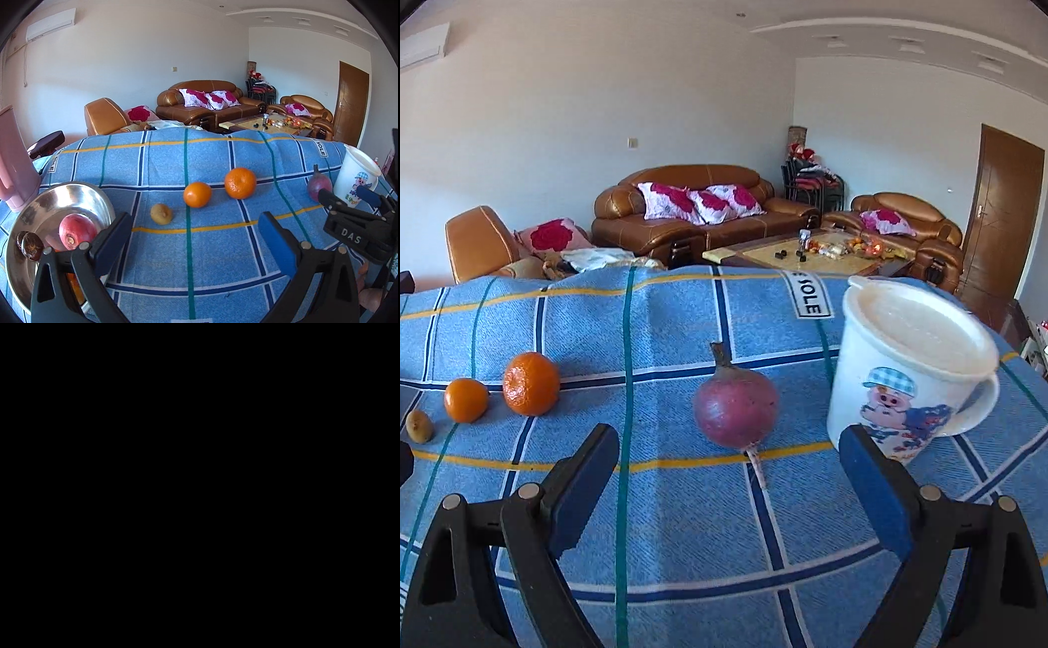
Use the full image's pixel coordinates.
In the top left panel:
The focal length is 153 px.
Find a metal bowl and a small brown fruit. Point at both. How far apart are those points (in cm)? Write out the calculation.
Metal bowl: pixel (82, 196), depth ~ 19.2 cm
Small brown fruit: pixel (161, 214), depth ~ 17.8 cm
Gap in the image plane ~ 13.9 cm
Depth gap = 19.2 - 17.8 = 1.4 cm
Distance = sqrt(gap in the image plane**2 + depth gap**2) = sqrt(13.9**2 + 1.4**2) = 14.0 cm
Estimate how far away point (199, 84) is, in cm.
249.3
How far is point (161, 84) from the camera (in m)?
2.27
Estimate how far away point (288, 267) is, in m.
0.06
